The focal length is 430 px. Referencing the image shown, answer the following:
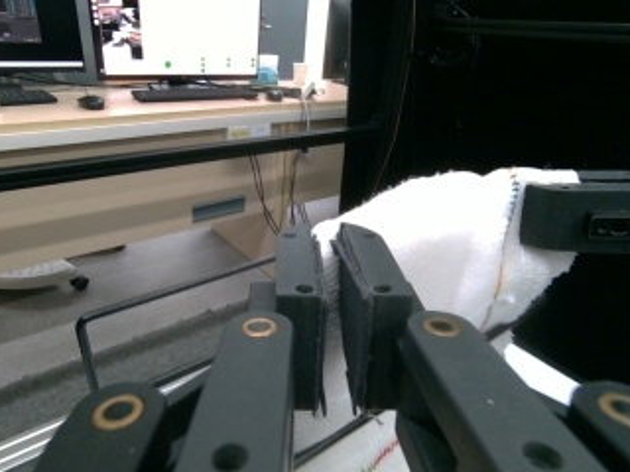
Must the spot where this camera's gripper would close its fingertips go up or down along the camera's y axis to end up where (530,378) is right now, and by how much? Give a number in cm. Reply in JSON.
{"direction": "down", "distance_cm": 17.0}

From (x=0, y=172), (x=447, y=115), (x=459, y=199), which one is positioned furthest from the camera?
(x=447, y=115)

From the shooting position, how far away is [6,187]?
77.3 centimetres

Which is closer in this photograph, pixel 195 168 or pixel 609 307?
pixel 609 307

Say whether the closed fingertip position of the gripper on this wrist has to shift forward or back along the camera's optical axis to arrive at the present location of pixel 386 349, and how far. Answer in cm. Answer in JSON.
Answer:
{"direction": "back", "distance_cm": 4.6}

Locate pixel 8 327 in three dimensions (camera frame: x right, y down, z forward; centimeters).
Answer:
(-106.1, 31.8, 139.3)

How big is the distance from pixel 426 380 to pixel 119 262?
1.973m

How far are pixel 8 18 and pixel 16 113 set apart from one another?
0.356 m

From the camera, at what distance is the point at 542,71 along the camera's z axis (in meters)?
1.186

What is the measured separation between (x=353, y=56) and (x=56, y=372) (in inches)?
51.83

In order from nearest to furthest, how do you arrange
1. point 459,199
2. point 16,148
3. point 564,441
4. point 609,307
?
point 564,441
point 459,199
point 16,148
point 609,307

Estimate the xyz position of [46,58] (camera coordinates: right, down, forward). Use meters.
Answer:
(-0.866, -0.575, 1.305)

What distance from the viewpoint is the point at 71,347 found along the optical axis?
1346 mm

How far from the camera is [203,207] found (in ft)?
4.885

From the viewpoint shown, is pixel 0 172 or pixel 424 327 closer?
pixel 424 327

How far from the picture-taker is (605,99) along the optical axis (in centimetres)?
109.0

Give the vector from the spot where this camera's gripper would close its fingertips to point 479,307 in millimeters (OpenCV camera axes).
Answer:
(62, 20, 54)

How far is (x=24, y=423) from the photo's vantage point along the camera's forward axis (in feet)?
3.573

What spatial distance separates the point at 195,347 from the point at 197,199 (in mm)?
506

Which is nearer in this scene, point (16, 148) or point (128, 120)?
point (16, 148)

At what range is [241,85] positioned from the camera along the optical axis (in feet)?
5.459

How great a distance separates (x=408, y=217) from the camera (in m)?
0.138

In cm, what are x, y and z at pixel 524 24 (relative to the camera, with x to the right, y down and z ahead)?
(52.6, -53.4, 111.4)

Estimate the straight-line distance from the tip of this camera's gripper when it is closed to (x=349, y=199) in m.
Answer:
1.386

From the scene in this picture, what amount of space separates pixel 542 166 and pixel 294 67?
3.941 ft

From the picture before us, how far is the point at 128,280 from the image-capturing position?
5.598ft

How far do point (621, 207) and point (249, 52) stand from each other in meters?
1.706
